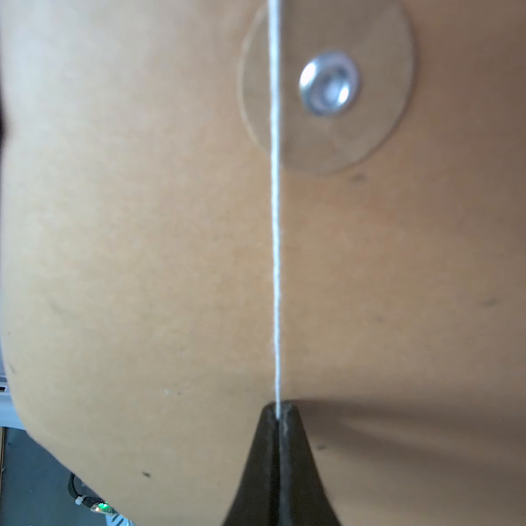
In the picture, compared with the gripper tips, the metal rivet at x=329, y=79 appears higher.
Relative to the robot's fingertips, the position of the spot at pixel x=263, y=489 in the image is lower.
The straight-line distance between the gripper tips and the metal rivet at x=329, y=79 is 0.09 m.
